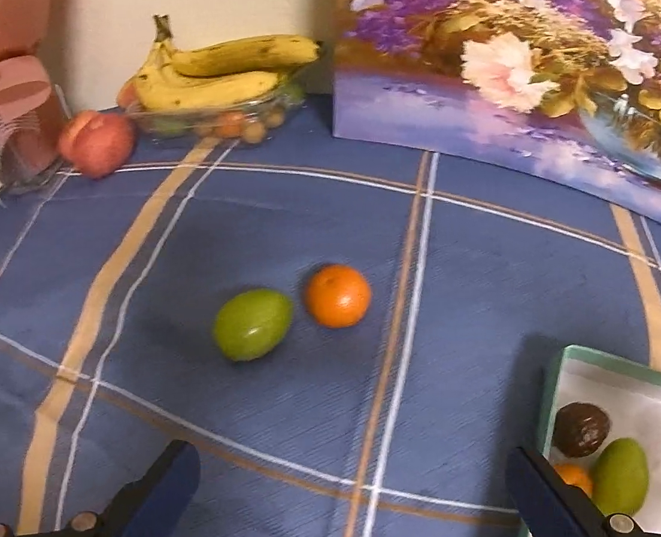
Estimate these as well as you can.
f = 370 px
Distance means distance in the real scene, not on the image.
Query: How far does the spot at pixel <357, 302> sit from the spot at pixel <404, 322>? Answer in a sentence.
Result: Measured point to point, the spot at pixel <404, 322> and the spot at pixel <357, 302> are 36 millimeters apart.
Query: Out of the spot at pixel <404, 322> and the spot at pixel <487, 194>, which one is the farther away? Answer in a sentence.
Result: Comparing the spot at pixel <404, 322> with the spot at pixel <487, 194>, the object at greater depth is the spot at pixel <487, 194>.
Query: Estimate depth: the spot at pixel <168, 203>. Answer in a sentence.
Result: From the lens, the spot at pixel <168, 203> is about 310 millimeters away.
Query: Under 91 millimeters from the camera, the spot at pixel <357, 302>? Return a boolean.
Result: false
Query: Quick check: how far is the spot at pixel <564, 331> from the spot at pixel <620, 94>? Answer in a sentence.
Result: The Euclidean distance from the spot at pixel <564, 331> to the spot at pixel <620, 94> measures 233 millimeters.
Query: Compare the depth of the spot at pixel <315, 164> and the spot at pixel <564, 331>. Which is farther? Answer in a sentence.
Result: Given the spot at pixel <315, 164> and the spot at pixel <564, 331>, the farther one from the lens is the spot at pixel <315, 164>.
